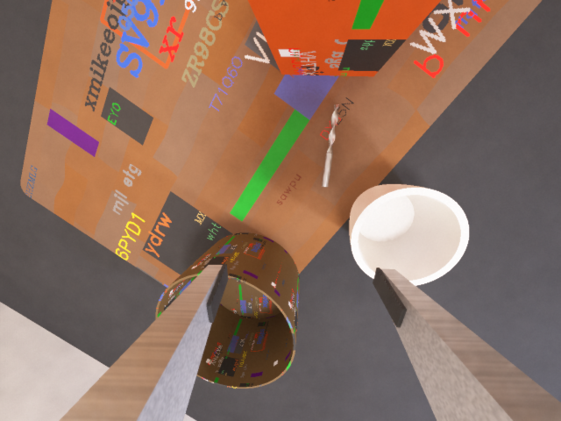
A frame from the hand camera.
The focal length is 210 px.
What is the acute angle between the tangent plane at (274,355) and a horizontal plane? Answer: 89°
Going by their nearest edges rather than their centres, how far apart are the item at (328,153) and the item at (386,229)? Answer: 1 inch
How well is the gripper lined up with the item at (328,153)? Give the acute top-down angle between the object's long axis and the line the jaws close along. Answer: 87°
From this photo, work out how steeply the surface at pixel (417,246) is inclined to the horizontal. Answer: 81°
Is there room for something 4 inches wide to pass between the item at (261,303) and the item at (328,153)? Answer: no
